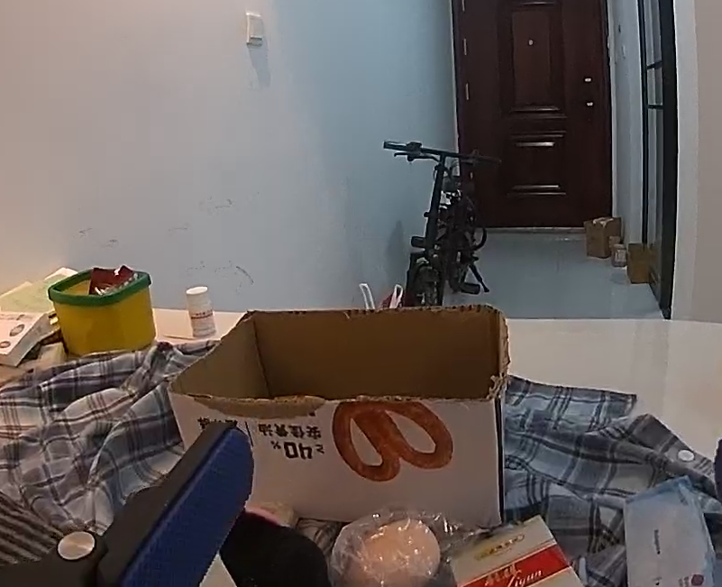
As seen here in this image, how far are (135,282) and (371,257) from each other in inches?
73.85

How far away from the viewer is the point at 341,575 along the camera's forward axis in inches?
10.22

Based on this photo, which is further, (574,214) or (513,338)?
(574,214)

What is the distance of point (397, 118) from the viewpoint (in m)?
2.777

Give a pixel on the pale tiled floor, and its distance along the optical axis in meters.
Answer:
[554,279], 3.054 meters

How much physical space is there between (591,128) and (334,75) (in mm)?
2586

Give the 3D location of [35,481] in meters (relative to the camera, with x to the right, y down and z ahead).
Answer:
(-0.276, 0.152, 0.382)

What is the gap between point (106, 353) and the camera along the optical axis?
0.588m

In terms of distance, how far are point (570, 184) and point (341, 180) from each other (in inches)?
99.62

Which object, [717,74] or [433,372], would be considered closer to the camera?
[433,372]

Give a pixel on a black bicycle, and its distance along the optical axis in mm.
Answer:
(446, 225), 2594 mm

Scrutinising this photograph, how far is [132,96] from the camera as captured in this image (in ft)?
3.489

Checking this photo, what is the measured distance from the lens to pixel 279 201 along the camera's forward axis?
5.588ft

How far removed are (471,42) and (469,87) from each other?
355 mm

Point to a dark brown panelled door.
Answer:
(532, 90)

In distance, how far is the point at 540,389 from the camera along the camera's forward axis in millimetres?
475

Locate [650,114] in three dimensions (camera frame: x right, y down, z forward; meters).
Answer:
(1.533, -0.979, 2.587)

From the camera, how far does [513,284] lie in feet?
10.024

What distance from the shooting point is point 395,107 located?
107.85 inches

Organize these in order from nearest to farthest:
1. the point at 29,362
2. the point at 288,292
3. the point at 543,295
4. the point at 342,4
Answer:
the point at 29,362 → the point at 288,292 → the point at 342,4 → the point at 543,295
